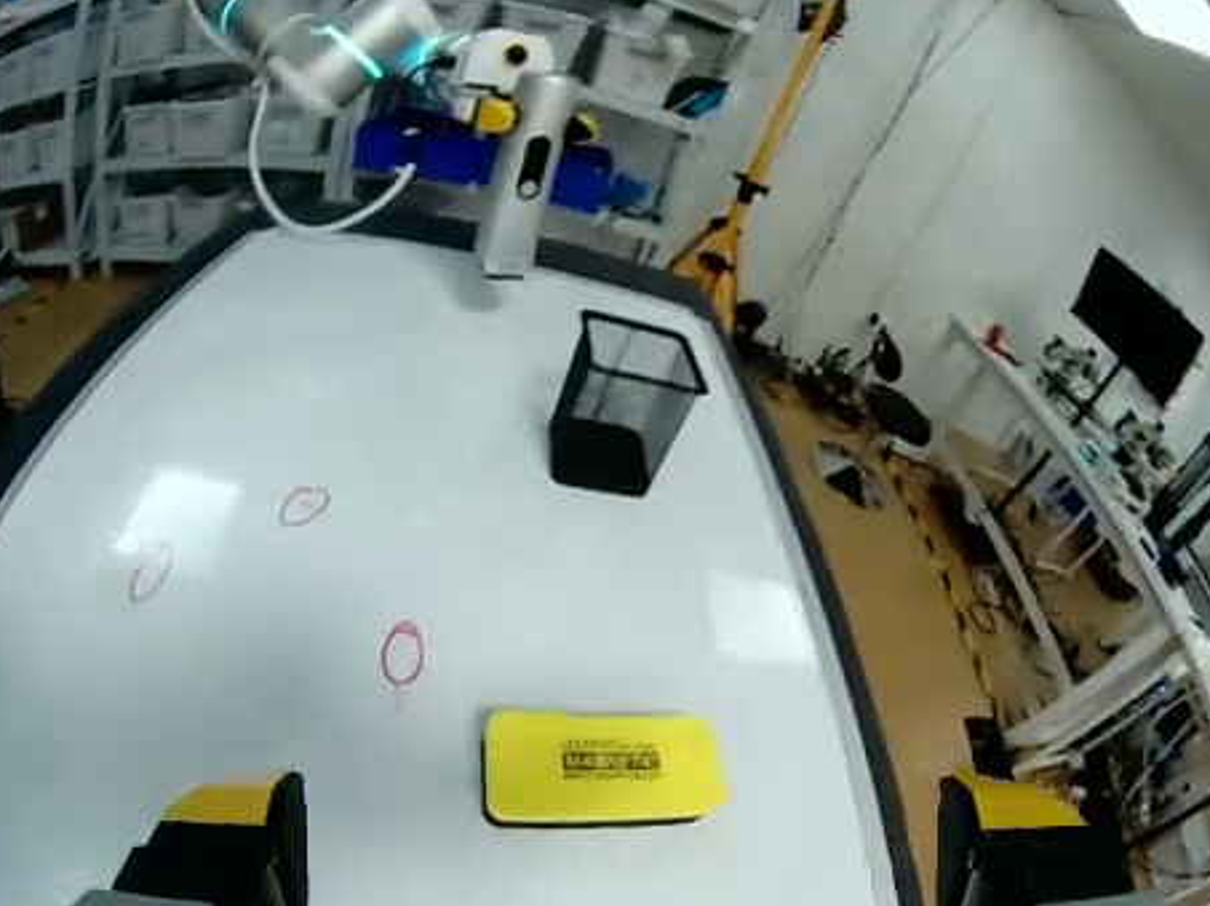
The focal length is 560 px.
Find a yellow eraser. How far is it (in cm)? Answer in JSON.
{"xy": [559, 768], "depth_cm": 22.4}
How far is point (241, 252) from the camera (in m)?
0.46
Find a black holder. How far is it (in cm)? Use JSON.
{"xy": [637, 378], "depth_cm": 31.6}
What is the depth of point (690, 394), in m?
0.33
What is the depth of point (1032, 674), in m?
1.76
